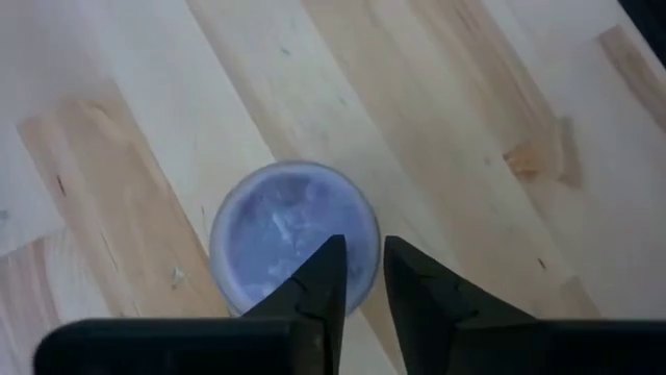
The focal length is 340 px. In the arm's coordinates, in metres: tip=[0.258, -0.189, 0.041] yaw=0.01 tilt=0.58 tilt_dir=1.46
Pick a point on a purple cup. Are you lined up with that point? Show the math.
Purple cup: pixel (295, 239)
Where the gripper would land: (366, 250)
Gap right in the picture ~ -0.024 m
Gap up in the picture ~ 0.003 m
Picture right, in the arm's axes = (cos(yaw), sin(yaw)) = (cos(0.01), sin(0.01)) = (1.000, 0.010)
Picture up, in the arm's axes = (-sin(yaw), cos(yaw)) = (-0.010, 1.000)
Move = gap right * picture right + gap up * picture up = -0.024 * (1.000, 0.010) + 0.003 * (-0.010, 1.000) = (-0.024, 0.003) m
New position = tip + move = (0.258, -0.189) + (-0.024, 0.003) = (0.234, -0.186) m
Distance to move = sqrt((-0.024)**2 + 0.003**2) = 0.024 m
Lined up (within 0.02 m)? 0.024 >= 0.02, so no
